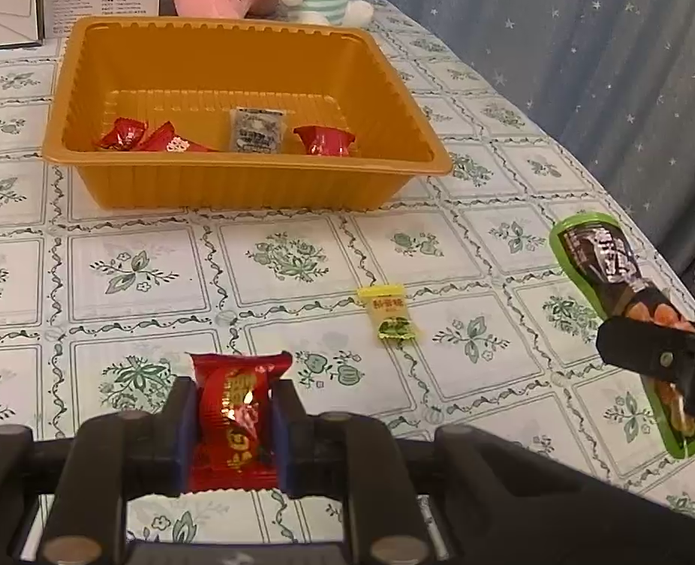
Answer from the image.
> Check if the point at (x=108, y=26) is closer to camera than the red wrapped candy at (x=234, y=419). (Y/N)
N
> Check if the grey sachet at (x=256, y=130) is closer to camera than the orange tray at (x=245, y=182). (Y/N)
N
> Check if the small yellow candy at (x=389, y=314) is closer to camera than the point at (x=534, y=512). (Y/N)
N
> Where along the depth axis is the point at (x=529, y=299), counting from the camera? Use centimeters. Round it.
about 40 cm
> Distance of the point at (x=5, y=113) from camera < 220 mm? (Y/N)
N
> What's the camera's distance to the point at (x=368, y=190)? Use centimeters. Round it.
about 39 cm
